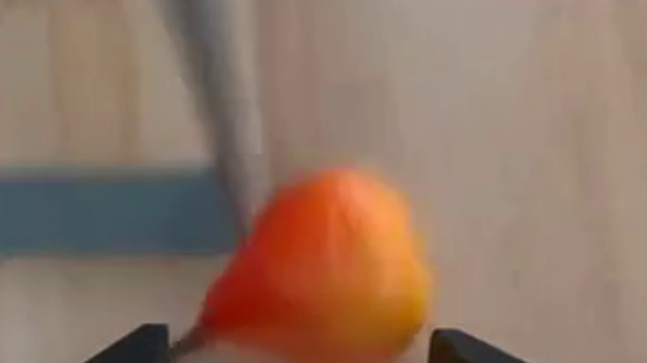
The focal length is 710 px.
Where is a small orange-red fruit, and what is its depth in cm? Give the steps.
Pixel: (320, 267)
Edge pixels: (231, 258), (432, 282)
Size in pixels = √((432 − 231)² + (282 − 258)²) = 202 px
Physical size ≈ 3.4 cm
Distance from the camera = focal length × physical size ÷ size in pixels = 710 × 3.4 ÷ 202 = 12.0 cm
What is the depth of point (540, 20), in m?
0.131
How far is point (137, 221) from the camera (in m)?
0.128
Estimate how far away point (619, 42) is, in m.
0.130
